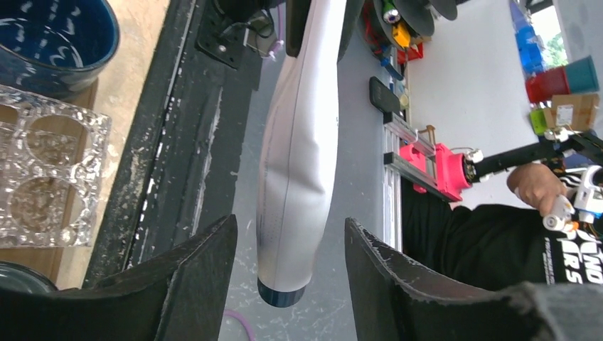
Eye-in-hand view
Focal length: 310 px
The nearer to the camera, of the surface at (81, 141) and the surface at (443, 119), is the surface at (81, 141).
The estimated distance from the surface at (294, 241) to the surface at (31, 290) is 18.2 cm.
The surface at (294, 241) and the surface at (13, 251) differ in depth, and the closer of them is the surface at (294, 241).
The depth offset of the surface at (253, 295) relative to the surface at (114, 222) is 9.6 cm.
Along the camera's viewing axis, the surface at (31, 290) is 18.5 cm out.
A string stretched from the surface at (13, 251) to the surface at (81, 141) would measure 10.4 cm.
